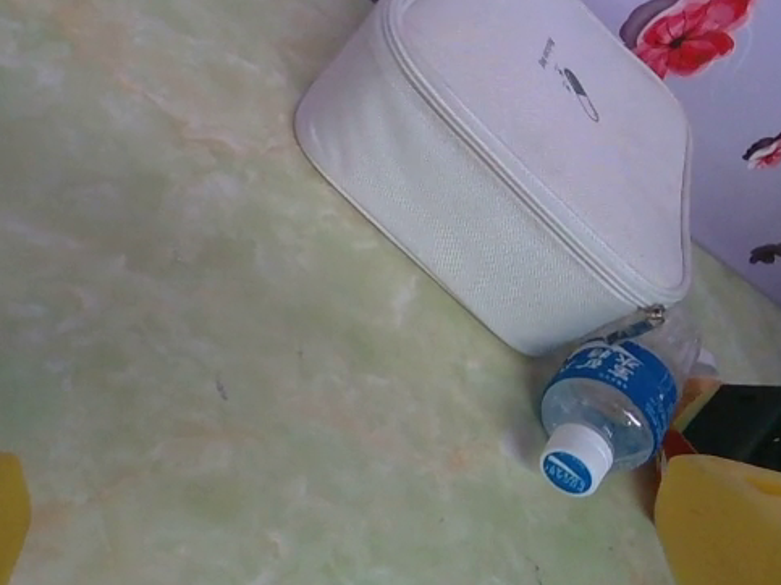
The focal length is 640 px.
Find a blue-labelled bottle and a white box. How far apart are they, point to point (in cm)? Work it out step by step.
Blue-labelled bottle: pixel (612, 398), depth ≈ 32.8 cm
White box: pixel (482, 118), depth ≈ 31.1 cm
Offset in the image plane ≈ 15.9 cm
Depth offset = 32.8 - 31.1 = 1.7 cm
Distance = √(offset in the image plane² + depth offset²) = √(15.9² + 1.7²) = 16.0 cm
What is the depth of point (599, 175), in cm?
35.5
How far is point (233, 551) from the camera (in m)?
0.24
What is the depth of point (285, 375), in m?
0.29
